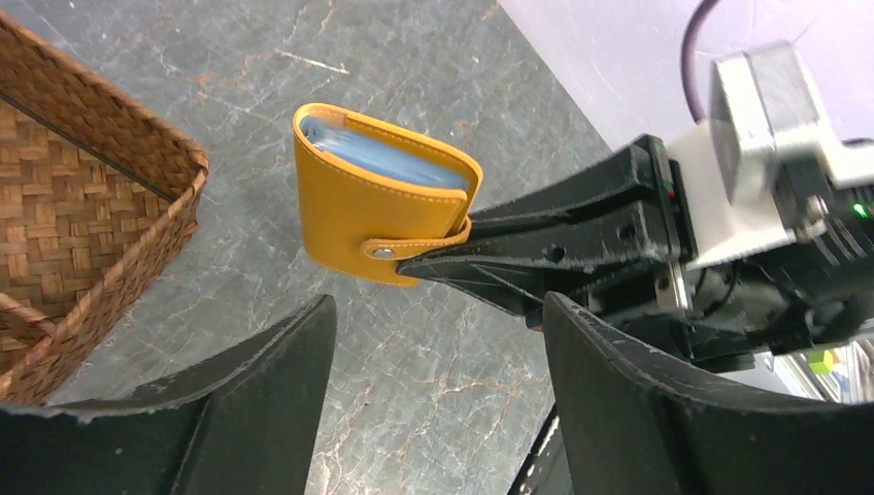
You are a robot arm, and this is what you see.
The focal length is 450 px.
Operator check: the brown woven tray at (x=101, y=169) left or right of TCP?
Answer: Left.
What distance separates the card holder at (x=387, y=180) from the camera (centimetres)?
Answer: Roughly 16.9 cm.
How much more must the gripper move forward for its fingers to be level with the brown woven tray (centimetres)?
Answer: Roughly 13.5 cm.
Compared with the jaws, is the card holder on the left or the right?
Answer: Left.
